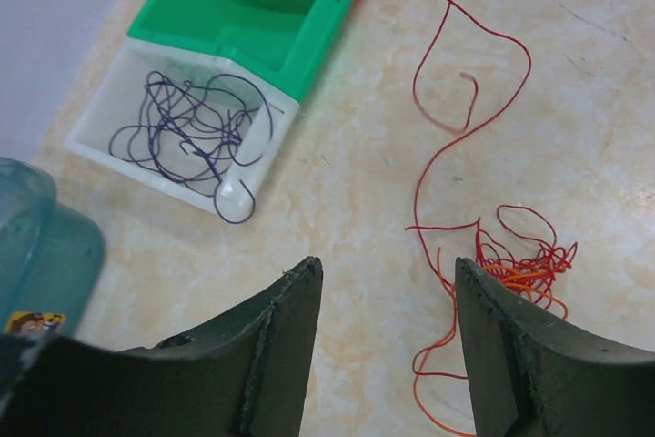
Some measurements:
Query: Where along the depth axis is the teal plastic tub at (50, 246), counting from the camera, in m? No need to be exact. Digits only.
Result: 0.34
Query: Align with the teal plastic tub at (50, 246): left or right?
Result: left
